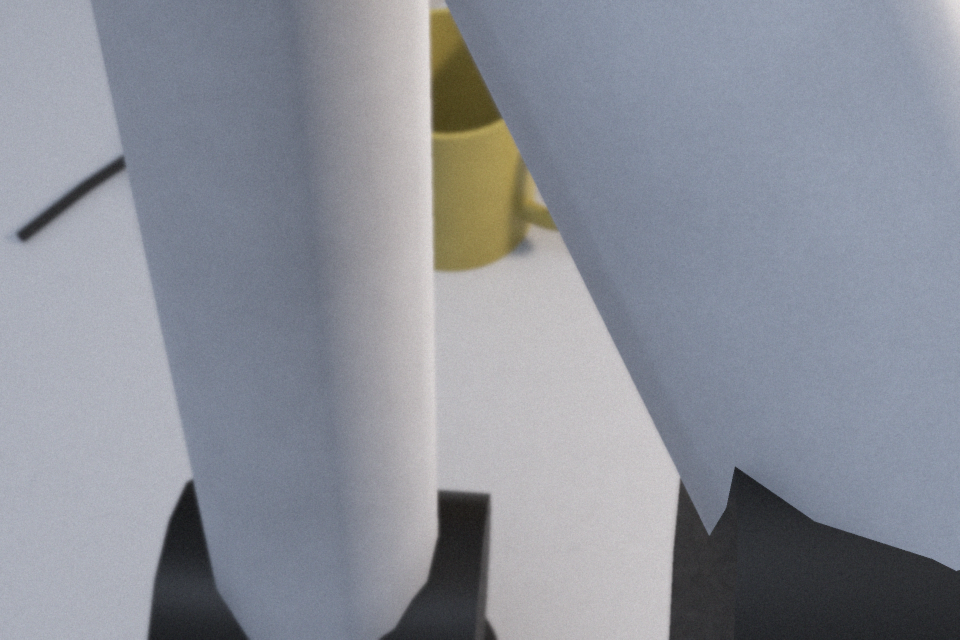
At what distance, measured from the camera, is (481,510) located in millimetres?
405

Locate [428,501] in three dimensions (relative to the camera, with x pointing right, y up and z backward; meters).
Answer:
(-0.014, -0.049, -0.366)

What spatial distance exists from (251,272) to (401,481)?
8.7cm

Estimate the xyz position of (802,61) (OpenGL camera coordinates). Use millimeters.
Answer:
(39, 31, -161)

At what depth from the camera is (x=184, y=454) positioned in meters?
0.57

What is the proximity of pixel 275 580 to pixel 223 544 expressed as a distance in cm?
1.7

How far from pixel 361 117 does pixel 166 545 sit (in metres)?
0.18

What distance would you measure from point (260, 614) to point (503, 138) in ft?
0.85

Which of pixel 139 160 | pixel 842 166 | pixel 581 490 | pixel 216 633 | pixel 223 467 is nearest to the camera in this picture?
pixel 842 166

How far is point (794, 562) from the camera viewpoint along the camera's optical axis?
18.0cm

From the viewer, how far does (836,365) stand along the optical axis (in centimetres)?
17.2

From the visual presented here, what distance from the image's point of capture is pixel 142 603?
0.53m

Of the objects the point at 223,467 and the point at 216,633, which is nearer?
the point at 223,467

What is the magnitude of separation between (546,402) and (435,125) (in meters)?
0.16

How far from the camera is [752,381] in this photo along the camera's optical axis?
177mm

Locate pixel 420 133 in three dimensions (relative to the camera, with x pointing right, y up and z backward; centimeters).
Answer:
(-1.2, 3.9, -28.1)

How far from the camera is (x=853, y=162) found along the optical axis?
164mm

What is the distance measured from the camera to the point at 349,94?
0.829 feet

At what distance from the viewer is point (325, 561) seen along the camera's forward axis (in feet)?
1.14

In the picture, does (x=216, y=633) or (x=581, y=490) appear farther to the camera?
(x=581, y=490)

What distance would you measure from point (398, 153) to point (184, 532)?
0.17 meters

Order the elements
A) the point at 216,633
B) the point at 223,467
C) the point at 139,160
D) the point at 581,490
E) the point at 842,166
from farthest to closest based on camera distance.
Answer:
the point at 581,490
the point at 216,633
the point at 223,467
the point at 139,160
the point at 842,166
